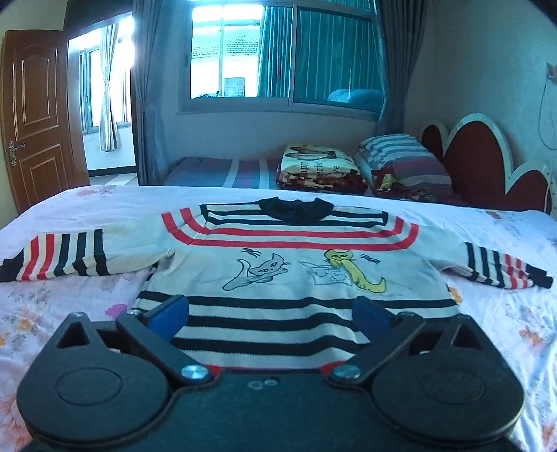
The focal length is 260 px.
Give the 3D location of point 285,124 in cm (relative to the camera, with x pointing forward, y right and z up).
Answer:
(180.4, 10.5, 82.0)

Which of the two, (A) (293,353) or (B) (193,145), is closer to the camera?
(A) (293,353)

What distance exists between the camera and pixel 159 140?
1.738m

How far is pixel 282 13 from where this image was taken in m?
2.149

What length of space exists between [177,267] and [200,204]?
0.206 meters

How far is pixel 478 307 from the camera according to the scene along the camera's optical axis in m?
0.290

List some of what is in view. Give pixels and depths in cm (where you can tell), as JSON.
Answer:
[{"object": "small striped sweater", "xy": [279, 250], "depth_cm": 40.0}, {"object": "bed", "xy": [505, 313]}]

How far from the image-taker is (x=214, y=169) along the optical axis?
167.5cm

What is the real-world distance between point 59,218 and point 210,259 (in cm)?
41.3

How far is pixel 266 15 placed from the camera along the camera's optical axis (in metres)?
2.213

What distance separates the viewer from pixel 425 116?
1693 millimetres

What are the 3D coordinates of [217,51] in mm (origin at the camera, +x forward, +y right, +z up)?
(2450, -647, 2166)

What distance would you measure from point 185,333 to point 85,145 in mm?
4049

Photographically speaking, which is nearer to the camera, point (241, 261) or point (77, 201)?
point (241, 261)

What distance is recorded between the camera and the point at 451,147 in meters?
1.436

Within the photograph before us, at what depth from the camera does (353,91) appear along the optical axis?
2008mm

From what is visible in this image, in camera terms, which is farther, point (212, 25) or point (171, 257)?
point (212, 25)

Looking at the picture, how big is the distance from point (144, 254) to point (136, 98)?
1760 mm
